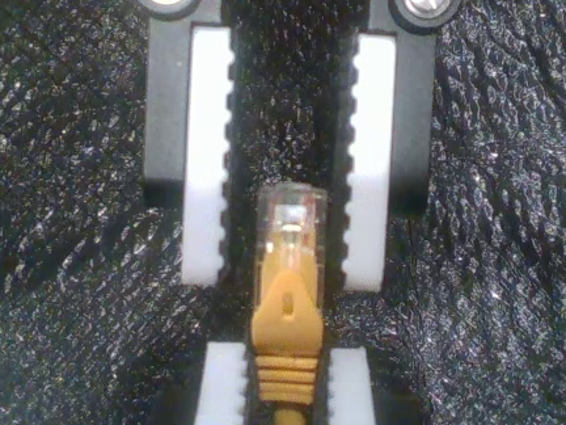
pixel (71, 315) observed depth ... 38 cm.
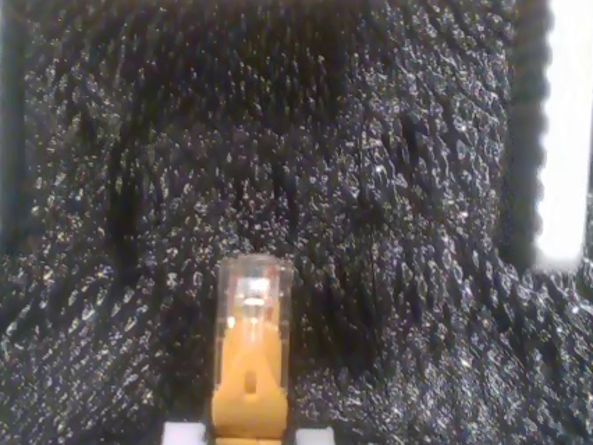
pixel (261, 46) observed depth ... 42 cm.
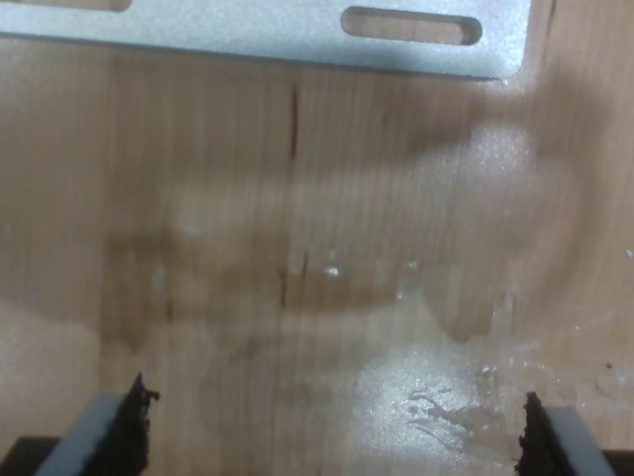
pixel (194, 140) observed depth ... 16 cm.
